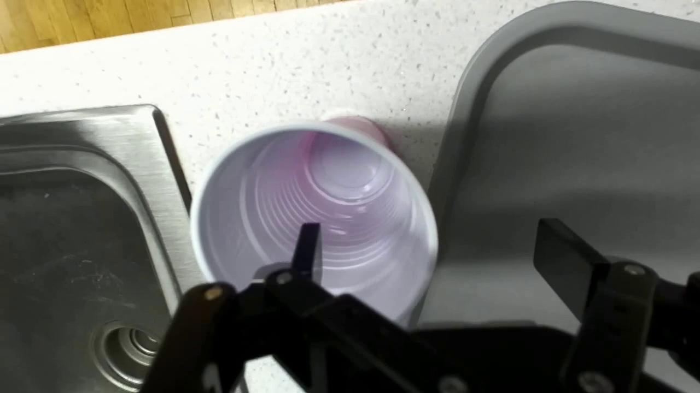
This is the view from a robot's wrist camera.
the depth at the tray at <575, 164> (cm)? 24.1
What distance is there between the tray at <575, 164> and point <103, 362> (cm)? 61.3
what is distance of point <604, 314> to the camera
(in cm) 8.7
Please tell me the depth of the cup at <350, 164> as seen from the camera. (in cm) 25.9
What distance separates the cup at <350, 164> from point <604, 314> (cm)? 18.6
